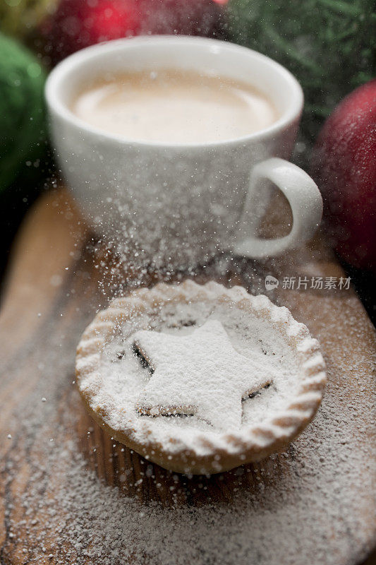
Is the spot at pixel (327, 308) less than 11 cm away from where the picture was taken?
No.
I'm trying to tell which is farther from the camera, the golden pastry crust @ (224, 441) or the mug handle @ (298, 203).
The mug handle.
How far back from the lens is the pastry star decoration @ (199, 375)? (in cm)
21.7 cm.
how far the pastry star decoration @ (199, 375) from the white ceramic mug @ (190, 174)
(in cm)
6.5 cm.
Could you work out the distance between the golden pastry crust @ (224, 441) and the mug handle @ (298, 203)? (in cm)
8.0 cm.
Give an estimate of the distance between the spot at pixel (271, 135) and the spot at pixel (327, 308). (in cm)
5.9 cm.
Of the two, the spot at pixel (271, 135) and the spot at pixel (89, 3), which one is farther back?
The spot at pixel (89, 3).
